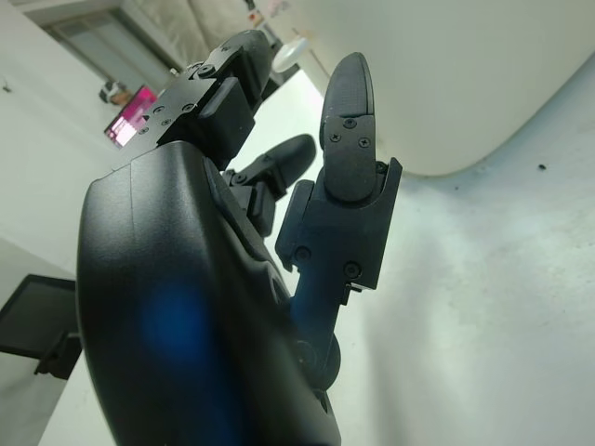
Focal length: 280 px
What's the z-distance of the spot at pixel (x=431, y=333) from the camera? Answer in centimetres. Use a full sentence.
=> Relative to the camera, the spot at pixel (x=431, y=333) sits at a depth of 13.7 centimetres.
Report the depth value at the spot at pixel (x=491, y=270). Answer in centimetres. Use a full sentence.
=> From the viewpoint of this photo, the spot at pixel (x=491, y=270) is 13.4 centimetres away.
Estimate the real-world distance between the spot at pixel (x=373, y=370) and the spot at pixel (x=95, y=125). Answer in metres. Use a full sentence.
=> distance from the spot at pixel (x=373, y=370) to the spot at pixel (x=95, y=125) is roughly 2.607 metres
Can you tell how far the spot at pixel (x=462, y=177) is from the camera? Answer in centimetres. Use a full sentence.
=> The range from the camera to the spot at pixel (x=462, y=177) is 17.4 centimetres.
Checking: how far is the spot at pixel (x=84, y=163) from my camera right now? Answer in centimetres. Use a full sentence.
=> The spot at pixel (x=84, y=163) has a depth from the camera of 192.1 centimetres.
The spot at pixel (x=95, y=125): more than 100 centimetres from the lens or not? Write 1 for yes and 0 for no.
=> 1
